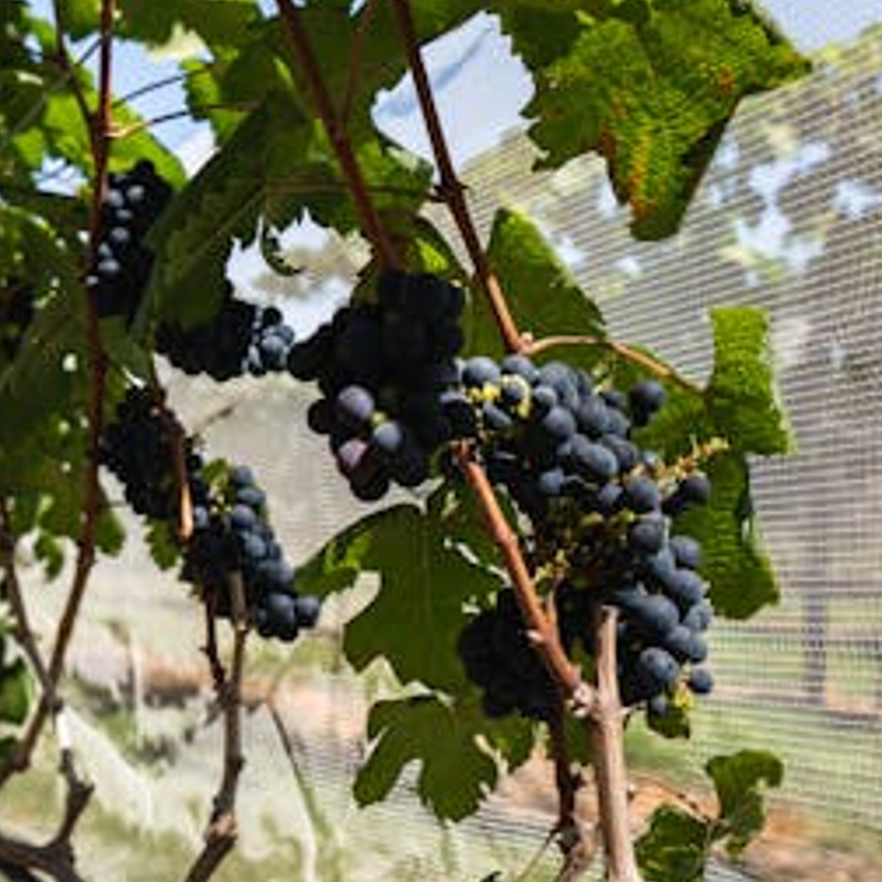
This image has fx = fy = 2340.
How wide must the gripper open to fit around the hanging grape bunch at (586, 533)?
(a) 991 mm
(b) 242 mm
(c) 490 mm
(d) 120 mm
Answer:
d
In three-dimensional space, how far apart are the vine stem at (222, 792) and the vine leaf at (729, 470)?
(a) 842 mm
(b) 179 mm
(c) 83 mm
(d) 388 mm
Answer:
d
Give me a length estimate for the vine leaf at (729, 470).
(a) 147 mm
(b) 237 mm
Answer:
a
